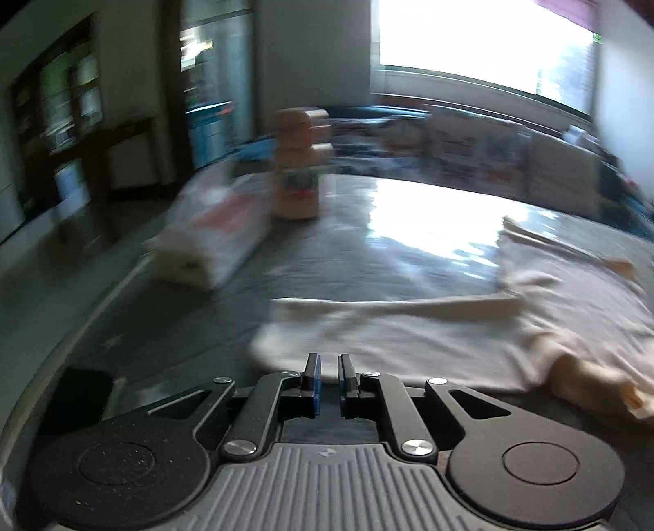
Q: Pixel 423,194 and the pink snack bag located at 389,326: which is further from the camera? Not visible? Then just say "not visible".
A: not visible
Q: How far from the plastic packet located at 213,241 is pixel 497,152 (meters)? Not visible? Then just say "not visible".
A: Roughly 1.802 meters.
Q: Do you have the bottle in sight?
A: Yes.
Q: Give the pixel coordinates of the pale cream garment. Not visible? Then just say "not visible".
A: 409,339
Q: Tell which is farther away: pixel 158,370 or pixel 257,165.
A: Pixel 257,165.
Q: What depth would a depth sensor at the camera report for pixel 352,450 (meters)?
A: Roughly 0.060 meters.
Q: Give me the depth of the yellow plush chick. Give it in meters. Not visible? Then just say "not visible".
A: not visible
